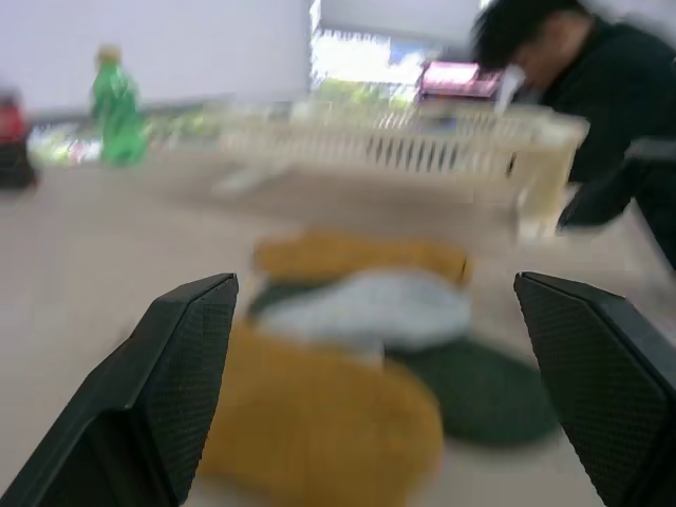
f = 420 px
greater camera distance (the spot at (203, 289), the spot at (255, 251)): the spot at (255, 251)
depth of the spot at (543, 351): 9.1 cm
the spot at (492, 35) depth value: 88.4 cm
